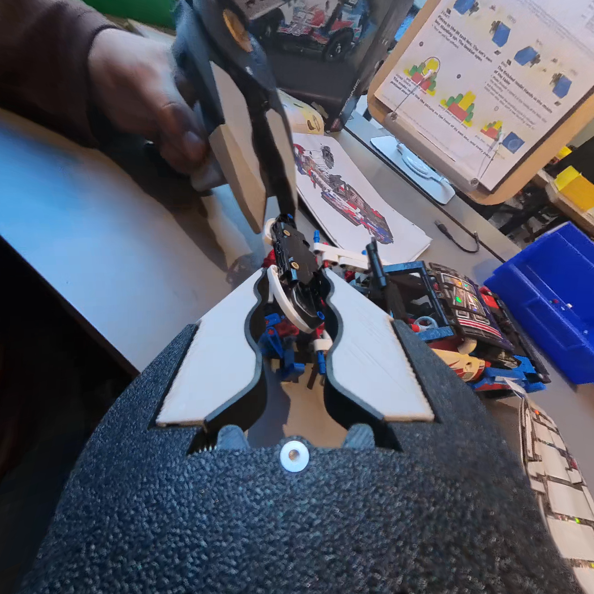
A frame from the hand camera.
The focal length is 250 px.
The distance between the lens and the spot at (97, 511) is 4.7 cm.
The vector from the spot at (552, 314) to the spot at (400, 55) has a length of 50.0 cm.
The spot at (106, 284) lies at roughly 16.4 cm from the camera.
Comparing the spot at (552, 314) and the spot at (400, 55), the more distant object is the spot at (400, 55).
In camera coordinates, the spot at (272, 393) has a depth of 17.2 cm.
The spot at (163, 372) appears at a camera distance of 7.5 cm.
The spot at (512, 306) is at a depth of 38.4 cm.
